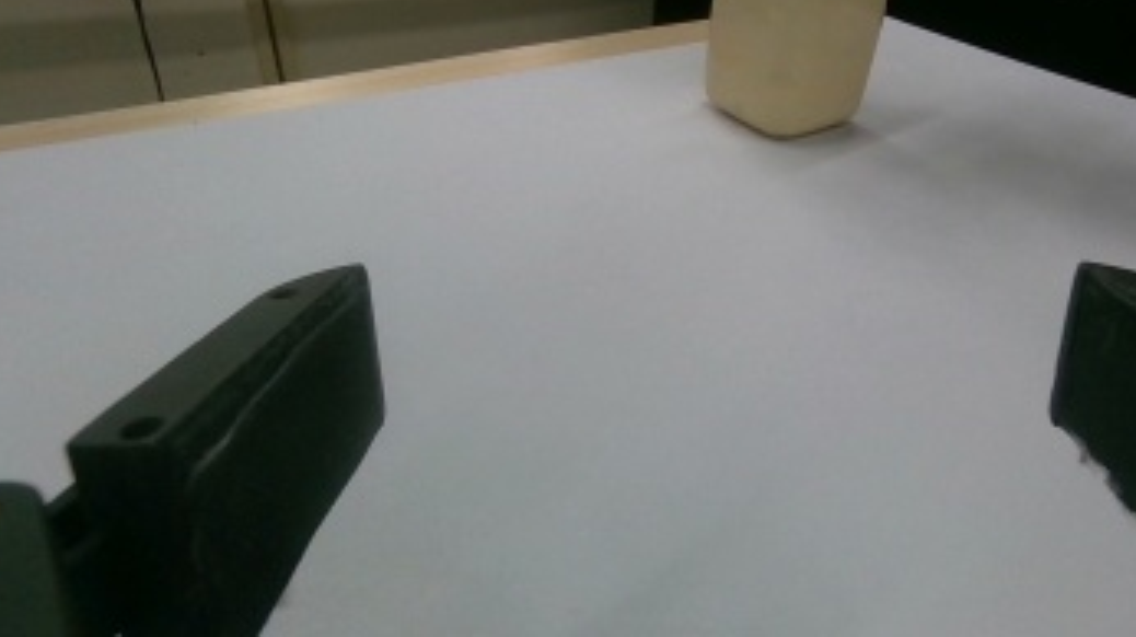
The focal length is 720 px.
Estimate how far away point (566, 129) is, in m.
0.42
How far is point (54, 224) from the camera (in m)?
0.30
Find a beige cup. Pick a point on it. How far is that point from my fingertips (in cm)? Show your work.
Where the fingertips would meet: at (705, 291), depth ≈ 11.4 cm
Beige cup: at (799, 24), depth ≈ 39.0 cm
Forward = object depth - fingertip depth = 39.0 - 11.4 = 27.6 cm
Right of the fingertips ≈ 7.5 cm
Down from the fingertips ≈ -12.8 cm
Total distance = √(forward² + right² + down²) = √(27.6² + 7.5² + (-12.8)²) = 31.3 cm
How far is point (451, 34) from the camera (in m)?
1.61
